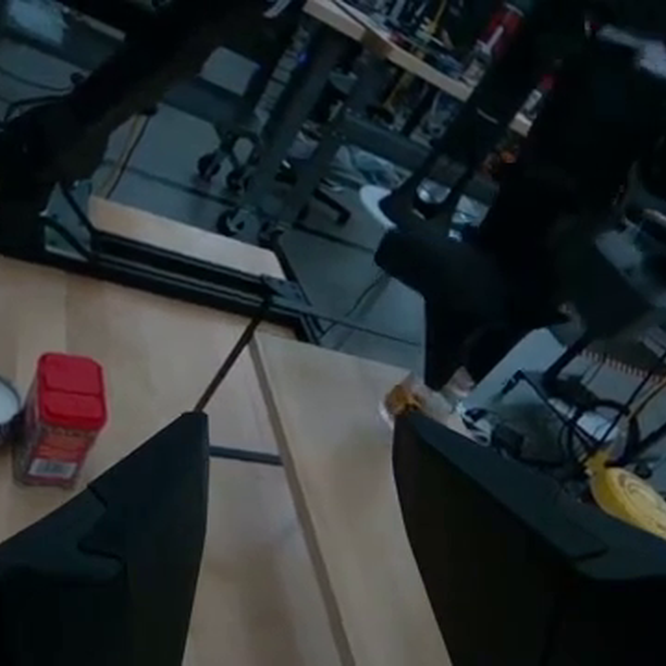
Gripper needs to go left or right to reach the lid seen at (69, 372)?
Left.
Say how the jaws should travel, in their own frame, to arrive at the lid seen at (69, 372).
Left: 13.9 centimetres, then down: 12.1 centimetres, then forward: 30.0 centimetres.
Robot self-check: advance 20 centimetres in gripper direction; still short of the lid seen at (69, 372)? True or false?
True.
